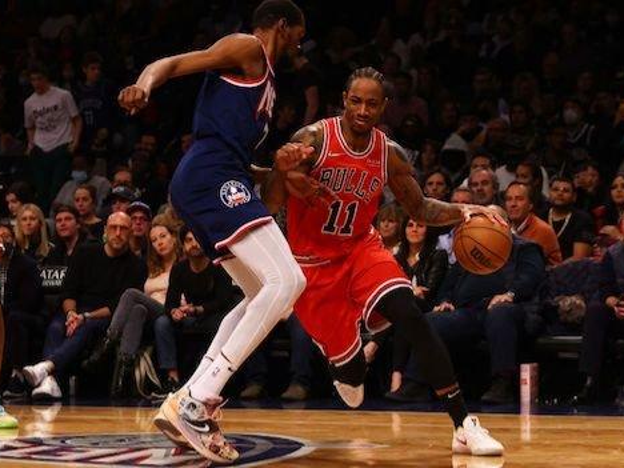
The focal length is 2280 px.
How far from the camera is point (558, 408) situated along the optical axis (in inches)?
541

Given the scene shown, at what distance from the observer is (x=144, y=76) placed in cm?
852

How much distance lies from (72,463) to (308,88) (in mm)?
12260

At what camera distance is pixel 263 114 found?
9287 mm

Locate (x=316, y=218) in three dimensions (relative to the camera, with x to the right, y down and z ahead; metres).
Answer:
(0.02, -0.07, 9.93)

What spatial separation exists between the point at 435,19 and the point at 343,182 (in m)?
13.2

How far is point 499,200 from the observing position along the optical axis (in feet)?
53.9

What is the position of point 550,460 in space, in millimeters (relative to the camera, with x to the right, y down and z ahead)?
(942, 897, 9023)

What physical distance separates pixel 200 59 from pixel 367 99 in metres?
1.02

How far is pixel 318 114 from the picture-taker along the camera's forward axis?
68.9 feet

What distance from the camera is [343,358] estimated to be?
33.3 ft

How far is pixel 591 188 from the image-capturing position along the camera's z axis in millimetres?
16917

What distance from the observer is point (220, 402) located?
8940 mm

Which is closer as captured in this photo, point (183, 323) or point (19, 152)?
point (183, 323)

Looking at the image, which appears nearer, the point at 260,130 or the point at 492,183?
the point at 260,130

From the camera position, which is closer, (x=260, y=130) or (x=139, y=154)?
(x=260, y=130)

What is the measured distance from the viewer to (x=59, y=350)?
1620 centimetres

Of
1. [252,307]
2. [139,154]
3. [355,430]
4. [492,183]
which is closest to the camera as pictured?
[252,307]

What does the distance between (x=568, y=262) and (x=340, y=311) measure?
18.1 ft

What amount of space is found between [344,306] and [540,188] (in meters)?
6.99

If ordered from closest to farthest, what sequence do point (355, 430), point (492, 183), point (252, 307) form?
point (252, 307) < point (355, 430) < point (492, 183)

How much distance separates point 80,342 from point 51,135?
6498mm

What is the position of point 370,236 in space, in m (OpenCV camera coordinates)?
(0.26, 0.01, 10.14)
